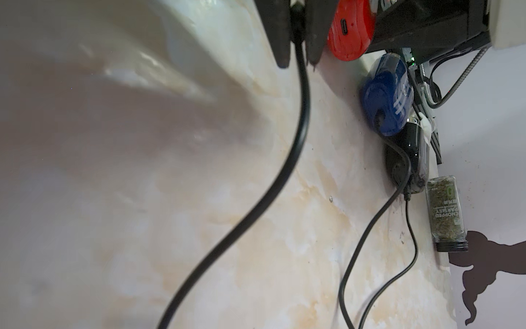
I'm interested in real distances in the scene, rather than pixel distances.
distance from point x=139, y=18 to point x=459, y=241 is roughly 420 mm
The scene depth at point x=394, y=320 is 181 mm.
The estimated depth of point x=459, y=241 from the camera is 312 mm.
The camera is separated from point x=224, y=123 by 103 mm.
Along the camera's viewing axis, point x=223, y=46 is 112 mm out.
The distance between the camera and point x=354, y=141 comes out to 193 mm.
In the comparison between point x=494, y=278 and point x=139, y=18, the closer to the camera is point x=139, y=18.
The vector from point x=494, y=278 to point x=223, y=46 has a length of 599 mm.
